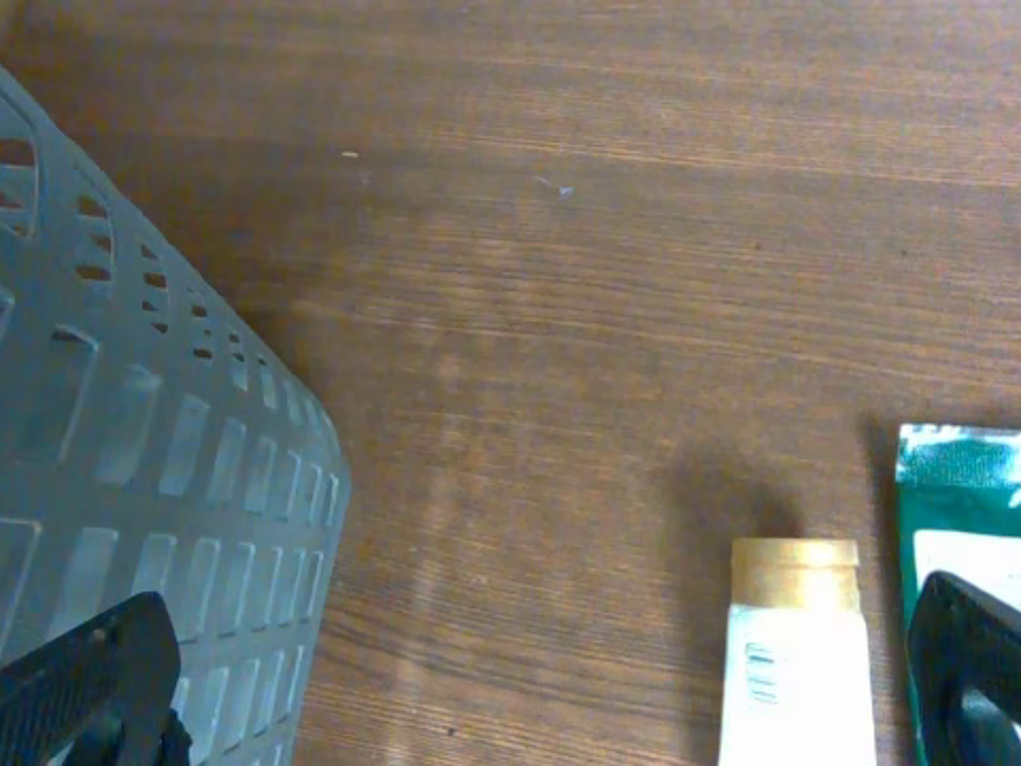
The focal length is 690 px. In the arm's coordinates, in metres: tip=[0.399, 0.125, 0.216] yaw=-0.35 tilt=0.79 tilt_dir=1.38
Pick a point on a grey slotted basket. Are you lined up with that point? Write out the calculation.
Grey slotted basket: pixel (92, 460)
Going straight down, the gripper lands at: (604, 618)
Error right in the picture: about -0.098 m
Error up in the picture: about 0.032 m
Picture right, in the arm's axes = (cos(yaw), sin(yaw)) = (cos(-0.35), sin(-0.35)) = (0.939, -0.343)
Picture up, in the arm's axes = (-sin(yaw), cos(yaw)) = (0.343, 0.939)
Move = error right * picture right + error up * picture up = -0.098 * (0.939, -0.343) + 0.032 * (0.343, 0.939) = (-0.081, 0.064) m
Goal = tip + move = (0.399, 0.125) + (-0.081, 0.064) = (0.318, 0.189) m
Distance to move = sqrt((-0.081)^2 + 0.064^2) = 0.103 m
Lined up (within 0.02 m)? 0.103 >= 0.02, so no
